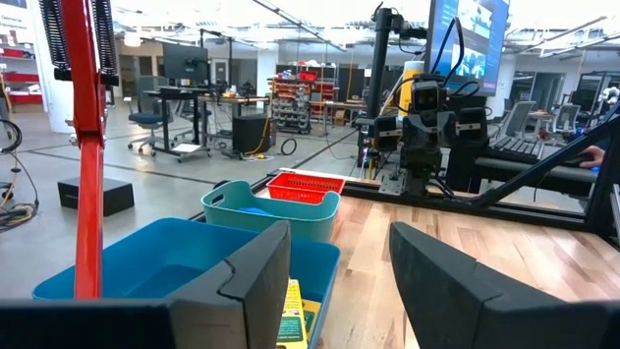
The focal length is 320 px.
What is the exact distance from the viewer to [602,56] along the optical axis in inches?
154.61

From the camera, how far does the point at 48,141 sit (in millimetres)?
3984

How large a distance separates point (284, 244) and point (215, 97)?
4.03 meters

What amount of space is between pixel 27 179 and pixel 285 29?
3.51 m

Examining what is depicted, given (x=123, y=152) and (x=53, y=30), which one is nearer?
(x=53, y=30)

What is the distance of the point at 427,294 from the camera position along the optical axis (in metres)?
0.08

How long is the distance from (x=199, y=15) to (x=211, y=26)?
0.652 ft

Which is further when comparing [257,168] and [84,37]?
[257,168]

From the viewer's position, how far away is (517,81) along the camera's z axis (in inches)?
160.61

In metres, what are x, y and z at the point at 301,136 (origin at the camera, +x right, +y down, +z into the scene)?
(-0.123, -0.532, 4.447)

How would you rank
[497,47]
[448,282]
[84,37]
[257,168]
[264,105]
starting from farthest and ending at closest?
[264,105]
[257,168]
[497,47]
[84,37]
[448,282]

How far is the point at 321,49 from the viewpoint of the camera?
465.0 centimetres

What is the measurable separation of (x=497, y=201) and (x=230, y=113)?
164.88 inches

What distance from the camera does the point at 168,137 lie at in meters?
3.69

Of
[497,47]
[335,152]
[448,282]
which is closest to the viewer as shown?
[448,282]

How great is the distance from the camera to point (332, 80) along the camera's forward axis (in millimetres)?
4477

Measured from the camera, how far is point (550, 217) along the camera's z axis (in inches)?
25.44

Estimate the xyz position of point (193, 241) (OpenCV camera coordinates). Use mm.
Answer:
(-158, 90, 427)

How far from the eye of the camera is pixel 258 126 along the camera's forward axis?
152.37 inches

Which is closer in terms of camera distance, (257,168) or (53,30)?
(53,30)

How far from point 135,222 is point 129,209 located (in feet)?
0.78

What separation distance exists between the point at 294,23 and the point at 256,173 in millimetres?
2520

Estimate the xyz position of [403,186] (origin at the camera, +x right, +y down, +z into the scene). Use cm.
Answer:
(22.0, 2.8, 74.8)
